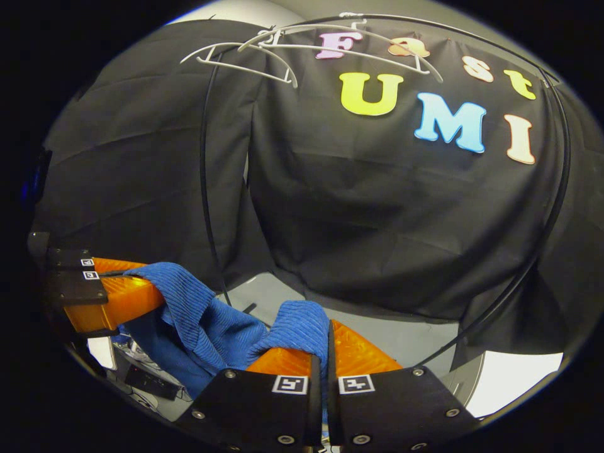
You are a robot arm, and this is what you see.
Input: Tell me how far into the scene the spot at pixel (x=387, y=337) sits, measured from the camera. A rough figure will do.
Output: 0.79 m from the camera.
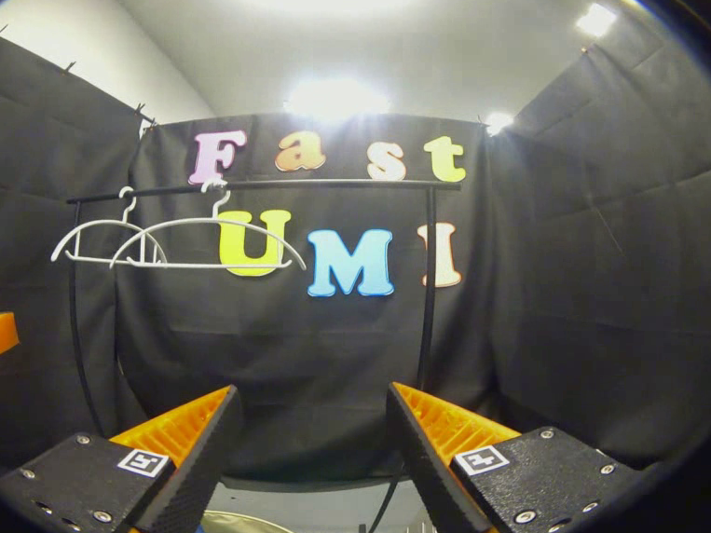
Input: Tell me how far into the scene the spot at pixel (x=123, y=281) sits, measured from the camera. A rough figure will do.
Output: 1.01 m from the camera.
